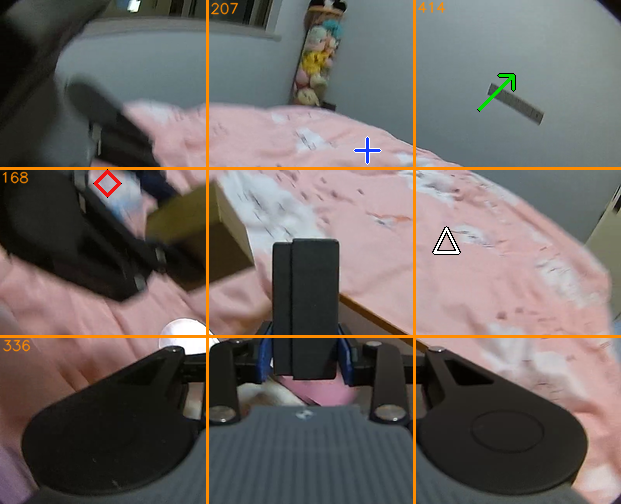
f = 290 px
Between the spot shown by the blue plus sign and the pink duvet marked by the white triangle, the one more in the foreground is the pink duvet marked by the white triangle.
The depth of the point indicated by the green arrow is 1.27 metres.
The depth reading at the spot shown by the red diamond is 0.38 metres.
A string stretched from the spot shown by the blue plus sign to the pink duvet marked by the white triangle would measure 0.34 metres.
